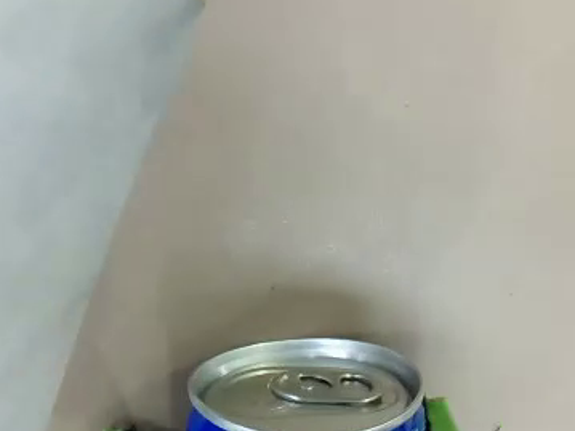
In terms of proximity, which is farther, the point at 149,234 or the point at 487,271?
the point at 487,271

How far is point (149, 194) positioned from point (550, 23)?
12.1 cm

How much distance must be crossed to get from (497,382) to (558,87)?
92 mm

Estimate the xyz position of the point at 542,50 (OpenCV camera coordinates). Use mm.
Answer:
(73, -48, 152)

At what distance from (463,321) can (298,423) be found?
0.074 metres

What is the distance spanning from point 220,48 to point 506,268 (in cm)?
10.1

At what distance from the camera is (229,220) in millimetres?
141

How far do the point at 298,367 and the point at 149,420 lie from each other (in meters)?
0.049

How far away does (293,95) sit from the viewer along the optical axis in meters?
0.139

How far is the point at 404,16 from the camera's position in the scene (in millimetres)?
141

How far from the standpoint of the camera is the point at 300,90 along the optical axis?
139 millimetres

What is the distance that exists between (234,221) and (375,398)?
54 millimetres

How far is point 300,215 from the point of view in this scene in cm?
14.5

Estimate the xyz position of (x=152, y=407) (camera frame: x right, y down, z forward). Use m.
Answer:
(-0.036, 0.051, 0.146)

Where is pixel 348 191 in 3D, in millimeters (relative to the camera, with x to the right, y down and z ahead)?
(15, -6, 147)

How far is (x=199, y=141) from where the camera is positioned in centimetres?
13.6

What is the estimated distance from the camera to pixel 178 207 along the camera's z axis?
138 millimetres

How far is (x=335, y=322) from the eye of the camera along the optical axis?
0.152 m

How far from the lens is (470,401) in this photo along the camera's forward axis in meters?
0.169
